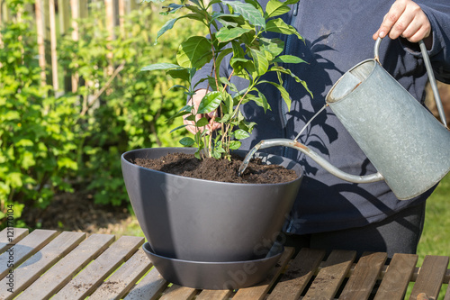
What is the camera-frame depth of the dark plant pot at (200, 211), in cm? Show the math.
Edges: (121, 168), (301, 183)
Real size across the view ~ 30.7 cm
Size in pixels = sqrt((301 - 121)**2 + (183 - 168)**2) = 181 px
Focal length ~ 1090 px
Depth = focal length * real size / size in pixels = 1090 * 30.7 / 181 = 184.9 cm
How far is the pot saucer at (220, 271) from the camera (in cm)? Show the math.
Edges: (142, 249), (282, 252)
Real size across the view ~ 24.4 cm
Size in pixels = sqrt((282 - 142)**2 + (252 - 249)**2) = 140 px
Depth = focal length * real size / size in pixels = 1090 * 24.4 / 140 = 190.0 cm
